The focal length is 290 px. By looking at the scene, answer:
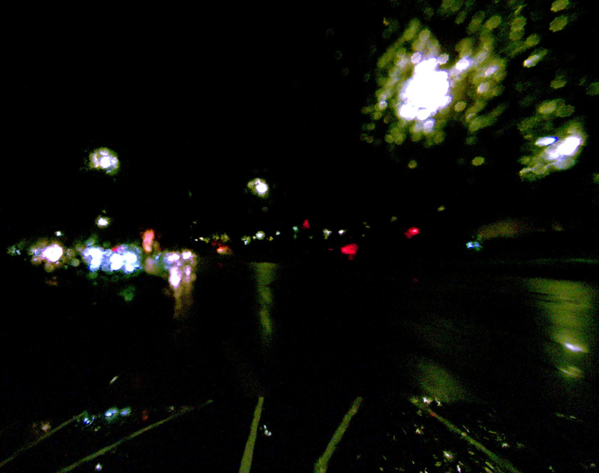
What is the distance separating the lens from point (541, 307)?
755 cm

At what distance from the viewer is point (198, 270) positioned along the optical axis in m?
18.5

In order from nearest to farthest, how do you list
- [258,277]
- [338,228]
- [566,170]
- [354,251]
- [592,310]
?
1. [592,310]
2. [258,277]
3. [338,228]
4. [354,251]
5. [566,170]

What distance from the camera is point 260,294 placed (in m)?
9.86

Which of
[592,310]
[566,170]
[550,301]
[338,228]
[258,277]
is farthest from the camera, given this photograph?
[566,170]

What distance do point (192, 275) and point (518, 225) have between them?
283 ft

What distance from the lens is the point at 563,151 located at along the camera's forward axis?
218 feet

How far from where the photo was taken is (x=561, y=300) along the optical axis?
818cm

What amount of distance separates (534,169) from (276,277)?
79218 mm

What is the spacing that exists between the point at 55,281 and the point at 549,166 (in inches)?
3249

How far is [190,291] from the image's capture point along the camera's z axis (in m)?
10.6

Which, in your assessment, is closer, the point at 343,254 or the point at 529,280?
the point at 529,280

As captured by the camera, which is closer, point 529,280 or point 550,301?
point 550,301

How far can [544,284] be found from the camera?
10.5 metres

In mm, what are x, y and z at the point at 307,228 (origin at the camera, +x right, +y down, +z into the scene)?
(404, -594, 21861)

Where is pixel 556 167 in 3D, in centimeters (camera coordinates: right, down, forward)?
(4880, -1318, 6460)

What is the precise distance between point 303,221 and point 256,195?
947 inches

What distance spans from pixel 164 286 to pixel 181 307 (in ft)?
15.8

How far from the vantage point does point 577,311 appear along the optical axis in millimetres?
7145

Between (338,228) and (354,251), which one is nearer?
(338,228)

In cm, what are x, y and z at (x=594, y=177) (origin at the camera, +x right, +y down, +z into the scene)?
(5769, -1160, 6730)

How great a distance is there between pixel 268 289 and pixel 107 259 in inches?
904

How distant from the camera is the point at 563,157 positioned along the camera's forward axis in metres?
65.0
